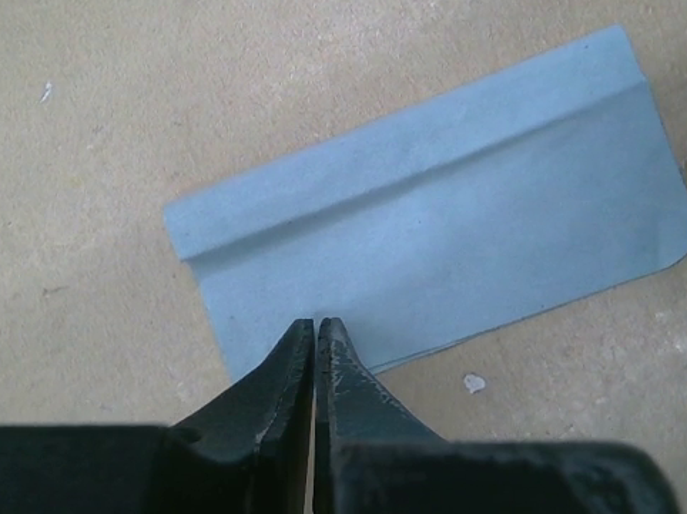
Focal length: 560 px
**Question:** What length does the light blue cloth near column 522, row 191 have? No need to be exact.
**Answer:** 14 cm

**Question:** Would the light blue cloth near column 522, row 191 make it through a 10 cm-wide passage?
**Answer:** yes

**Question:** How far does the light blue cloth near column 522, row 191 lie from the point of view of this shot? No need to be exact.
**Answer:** 15 cm

